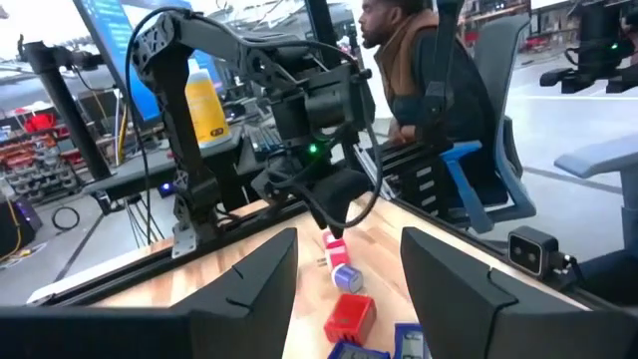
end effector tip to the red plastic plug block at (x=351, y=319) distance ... 303 mm
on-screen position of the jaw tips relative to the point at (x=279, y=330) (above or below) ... above
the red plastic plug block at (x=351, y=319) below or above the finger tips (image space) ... below
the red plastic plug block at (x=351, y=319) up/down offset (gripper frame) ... 224 mm down
